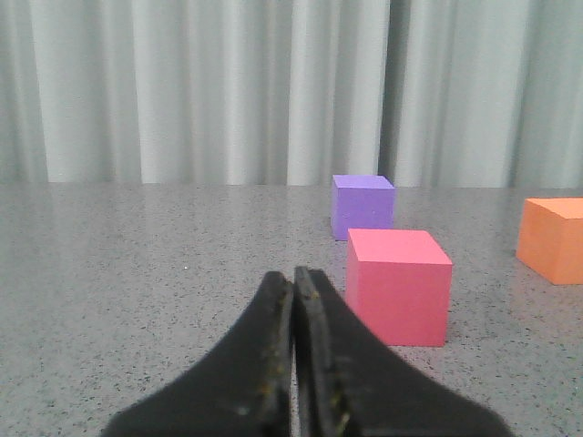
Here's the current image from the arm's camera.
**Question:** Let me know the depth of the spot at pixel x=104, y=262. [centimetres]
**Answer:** 41.7 cm

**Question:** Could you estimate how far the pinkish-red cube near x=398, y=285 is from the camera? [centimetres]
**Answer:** 28.6 cm

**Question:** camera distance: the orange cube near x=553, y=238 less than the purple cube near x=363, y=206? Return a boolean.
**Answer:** true

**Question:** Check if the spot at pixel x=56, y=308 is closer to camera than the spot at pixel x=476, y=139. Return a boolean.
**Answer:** true

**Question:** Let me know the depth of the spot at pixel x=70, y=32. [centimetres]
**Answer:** 65.7 cm

